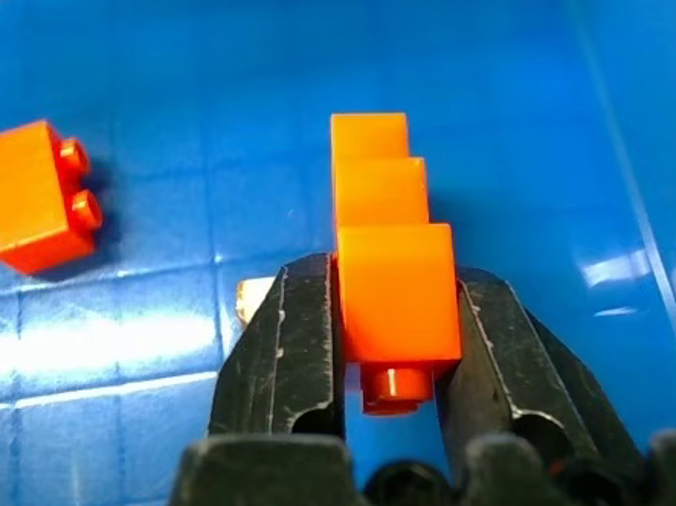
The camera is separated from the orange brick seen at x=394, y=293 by 3 in.
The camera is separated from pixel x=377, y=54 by 7 in.
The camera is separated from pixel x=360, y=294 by 3 in.
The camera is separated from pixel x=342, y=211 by 4 in.
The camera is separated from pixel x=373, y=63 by 7 in.
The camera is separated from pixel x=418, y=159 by 4 in.
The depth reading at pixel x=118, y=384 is 5 in.
